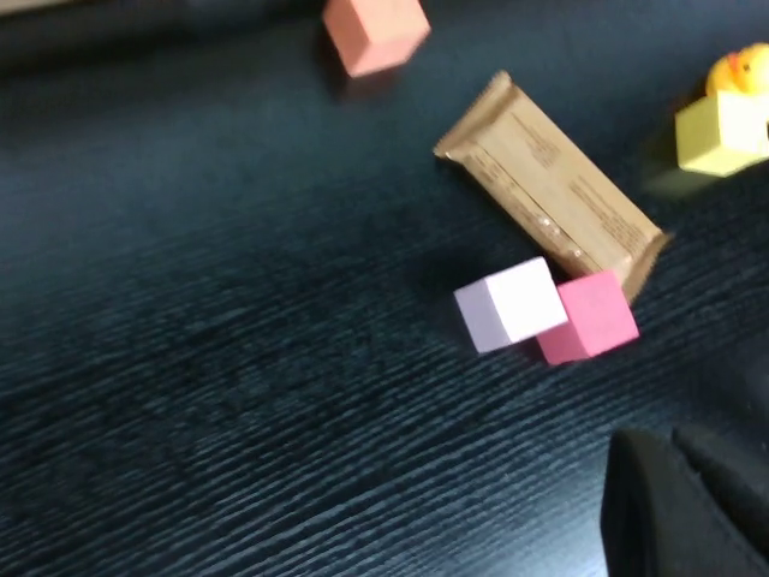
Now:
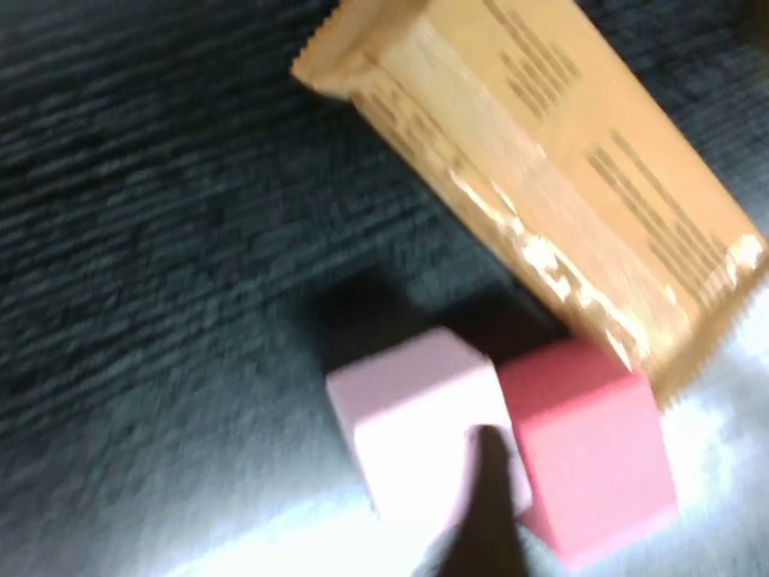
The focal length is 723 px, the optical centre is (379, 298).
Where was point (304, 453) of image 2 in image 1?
[446, 333]
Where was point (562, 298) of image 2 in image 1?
[566, 251]
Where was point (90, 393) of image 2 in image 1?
[346, 291]
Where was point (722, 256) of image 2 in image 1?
[639, 236]
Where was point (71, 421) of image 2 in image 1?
[337, 305]
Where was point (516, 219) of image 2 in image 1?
[540, 209]
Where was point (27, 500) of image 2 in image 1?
[312, 347]
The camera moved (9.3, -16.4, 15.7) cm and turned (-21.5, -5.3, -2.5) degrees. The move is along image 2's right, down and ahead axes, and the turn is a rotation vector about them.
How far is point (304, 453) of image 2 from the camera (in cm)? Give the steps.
Match in image 1: (446, 333)
Lens distortion: small
Corrected for the turn = (446, 333) rotated by (21.5, 5.3, 2.5) degrees = (525, 56)
Disparity in y = 56 - 453 = -397 px
Pixels from centre = 56 - 298 = -242 px
Depth = (focal length · move down - pixels from centre · move ahead) / disparity = (723 · (-16.4) - (-242) · 15.7) / (-397) = (-11857.2 - (-3799.4)) / (-397) = -8057.8 / (-397) = 20.3 cm
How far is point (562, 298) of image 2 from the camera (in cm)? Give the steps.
Match in image 1: (566, 251)
Lens distortion: small
Corrected for the turn = (566, 251) rotated by (21.5, 5.3, 2.5) degrees = (672, -37)
Disparity in y = -37 - 298 = -335 px
Pixels from centre = -37 - 298 = -335 px
Depth = (focal length · move down - pixels from centre · move ahead) / disparity = (723 · (-16.4) - (-335) · 15.7) / (-335) = (-11857.2 - (-5259.5)) / (-335) = -6597.7 / (-335) = 19.7 cm
